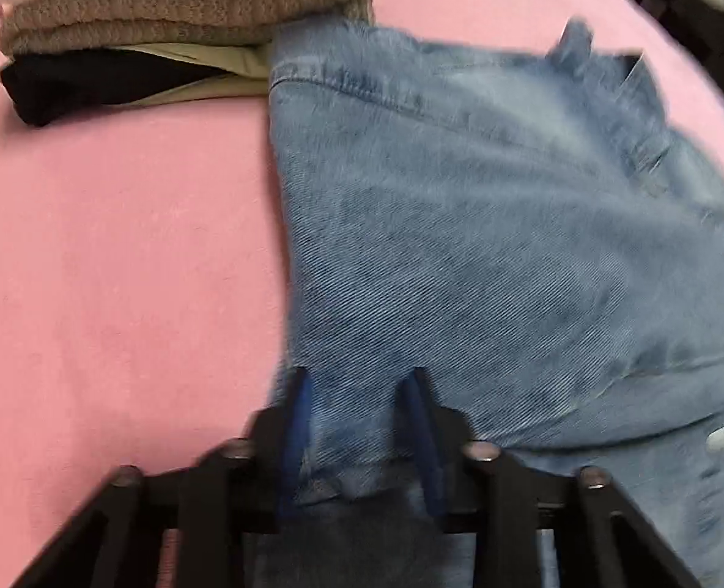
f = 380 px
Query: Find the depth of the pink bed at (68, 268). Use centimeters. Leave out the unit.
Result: 12.8
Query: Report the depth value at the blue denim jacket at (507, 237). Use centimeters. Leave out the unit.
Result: 14.6
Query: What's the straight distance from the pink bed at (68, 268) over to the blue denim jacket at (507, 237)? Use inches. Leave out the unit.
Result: 7.5
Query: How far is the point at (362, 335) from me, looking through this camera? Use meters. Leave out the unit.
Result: 0.124
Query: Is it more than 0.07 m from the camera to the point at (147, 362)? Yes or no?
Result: Yes
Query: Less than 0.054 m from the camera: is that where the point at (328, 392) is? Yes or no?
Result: No
